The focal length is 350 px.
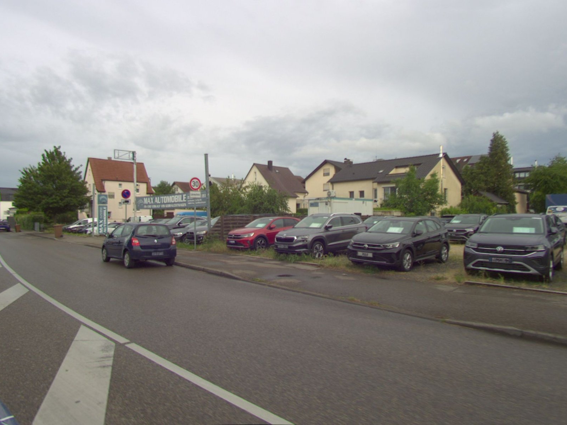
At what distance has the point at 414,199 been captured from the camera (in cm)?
3240

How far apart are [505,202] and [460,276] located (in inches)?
2047

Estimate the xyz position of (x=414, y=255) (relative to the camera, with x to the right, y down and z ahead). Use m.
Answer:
(3.78, 1.20, 10.56)

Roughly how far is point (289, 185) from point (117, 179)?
1073 inches

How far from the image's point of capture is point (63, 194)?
117ft

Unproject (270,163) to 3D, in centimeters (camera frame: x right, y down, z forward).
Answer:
(-214, -754, 5575)

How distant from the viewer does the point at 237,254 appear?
14.2m

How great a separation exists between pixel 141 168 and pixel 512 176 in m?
57.7

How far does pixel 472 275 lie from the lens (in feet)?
29.1

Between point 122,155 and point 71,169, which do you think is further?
point 71,169

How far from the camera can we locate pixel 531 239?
328 inches

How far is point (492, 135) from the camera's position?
2180 inches

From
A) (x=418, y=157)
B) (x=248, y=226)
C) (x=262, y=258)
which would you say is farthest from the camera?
(x=418, y=157)

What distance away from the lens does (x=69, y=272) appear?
31.8 ft

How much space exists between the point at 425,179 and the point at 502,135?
29.1 meters

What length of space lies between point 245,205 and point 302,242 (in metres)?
36.0

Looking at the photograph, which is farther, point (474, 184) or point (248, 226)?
point (474, 184)

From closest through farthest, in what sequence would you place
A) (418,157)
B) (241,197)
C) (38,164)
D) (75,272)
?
(75,272) < (38,164) < (418,157) < (241,197)

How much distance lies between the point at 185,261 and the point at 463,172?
178 feet

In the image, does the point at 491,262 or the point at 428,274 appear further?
the point at 428,274

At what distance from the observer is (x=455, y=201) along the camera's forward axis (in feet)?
151

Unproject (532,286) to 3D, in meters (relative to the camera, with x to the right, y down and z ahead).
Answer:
(5.05, 1.47, 7.59)

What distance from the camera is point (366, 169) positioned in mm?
47517
